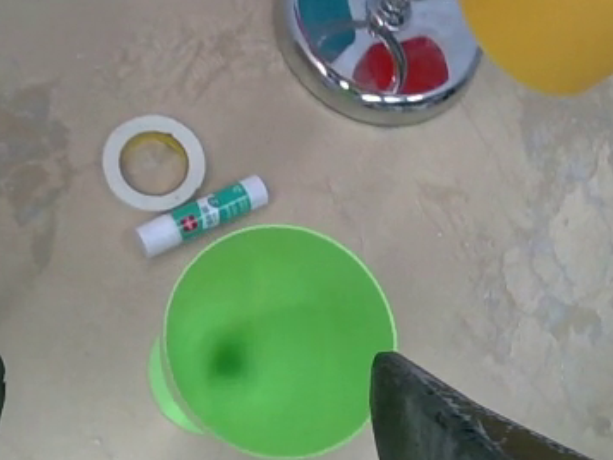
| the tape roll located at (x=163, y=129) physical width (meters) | 0.06 |
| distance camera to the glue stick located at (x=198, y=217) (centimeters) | 39 |
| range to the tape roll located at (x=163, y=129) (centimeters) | 41 |
